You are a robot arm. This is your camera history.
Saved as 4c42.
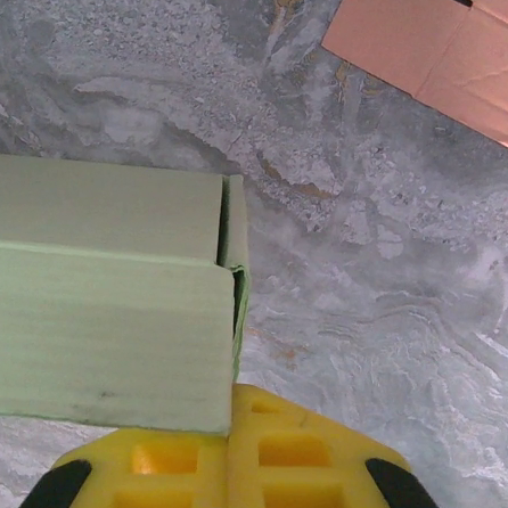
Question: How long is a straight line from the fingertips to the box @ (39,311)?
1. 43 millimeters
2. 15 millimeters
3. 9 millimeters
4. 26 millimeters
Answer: 1.

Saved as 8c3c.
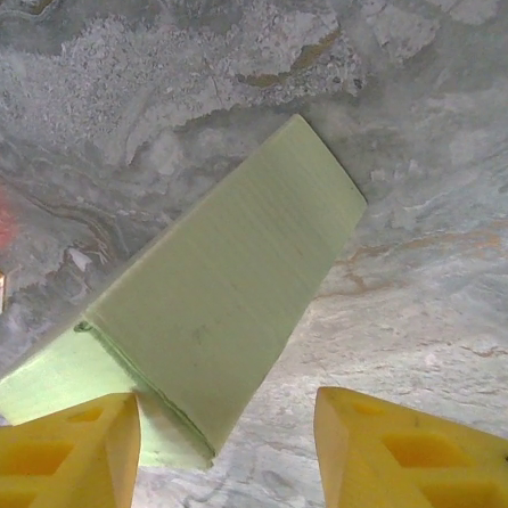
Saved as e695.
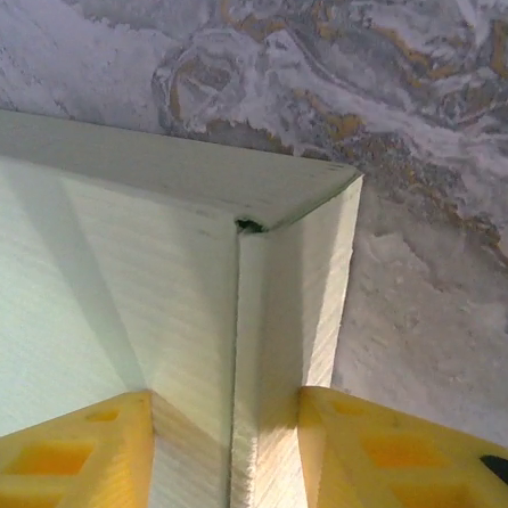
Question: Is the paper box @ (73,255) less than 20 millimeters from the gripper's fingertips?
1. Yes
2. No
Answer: 2.

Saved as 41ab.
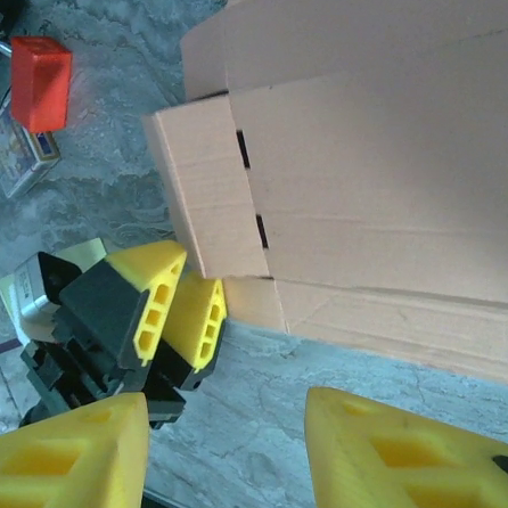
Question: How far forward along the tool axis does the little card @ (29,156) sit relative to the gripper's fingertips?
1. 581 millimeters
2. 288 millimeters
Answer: 2.

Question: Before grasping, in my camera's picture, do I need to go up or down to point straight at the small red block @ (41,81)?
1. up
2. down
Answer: 1.

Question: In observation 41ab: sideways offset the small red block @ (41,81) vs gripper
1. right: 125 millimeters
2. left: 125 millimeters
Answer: 2.

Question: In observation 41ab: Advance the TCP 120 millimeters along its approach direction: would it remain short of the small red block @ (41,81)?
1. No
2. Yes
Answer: 2.

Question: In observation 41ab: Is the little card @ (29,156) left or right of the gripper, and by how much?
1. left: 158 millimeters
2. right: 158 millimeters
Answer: 1.

